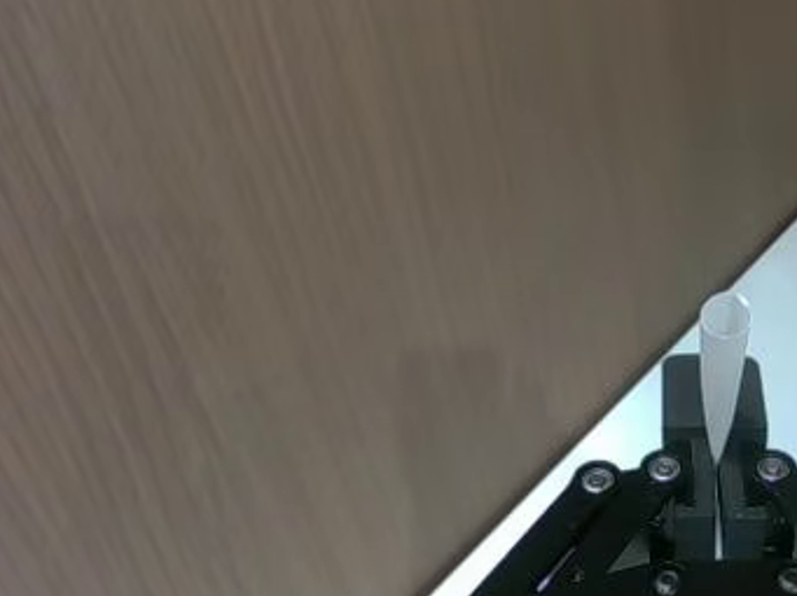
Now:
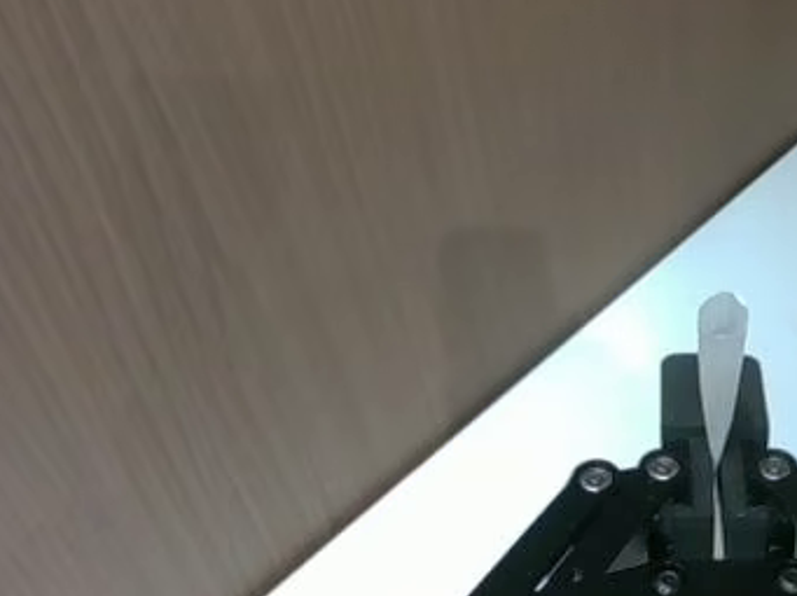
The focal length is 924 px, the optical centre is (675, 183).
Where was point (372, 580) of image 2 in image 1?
out of view
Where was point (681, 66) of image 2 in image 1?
[624, 220]
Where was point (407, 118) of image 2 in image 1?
[379, 298]
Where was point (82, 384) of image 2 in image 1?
[93, 573]
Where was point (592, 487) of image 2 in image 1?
on the gripper
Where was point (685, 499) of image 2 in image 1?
on the gripper
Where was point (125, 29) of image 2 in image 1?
[135, 254]
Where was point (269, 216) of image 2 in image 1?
[259, 401]
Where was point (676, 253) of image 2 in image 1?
[631, 391]
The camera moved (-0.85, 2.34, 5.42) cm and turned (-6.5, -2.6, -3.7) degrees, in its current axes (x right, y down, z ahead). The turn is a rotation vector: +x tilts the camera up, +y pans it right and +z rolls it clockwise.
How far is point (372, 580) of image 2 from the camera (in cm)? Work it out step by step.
Same point in image 1: out of view, so can't triangulate
Depth ≈ 39.1 cm
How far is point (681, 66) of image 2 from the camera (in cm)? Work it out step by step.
Same point in image 1: (624, 220)
Lens distortion: small
With the camera's turn undone = (624, 220) rotated by (6.5, 2.6, 3.7) degrees = (667, 113)
Parallax in y = 113 - 66 = 47 px
Pixels from centre = 113 - 183 = -70 px
Depth = (focal length × move down - pixels from centre × move ahead) / parallax = (924 × 2.34 - (-70) × 5.42) / 47 = (2162.16 - (-379.4)) / 47 = 2541.56 / 47 = 54.1 cm
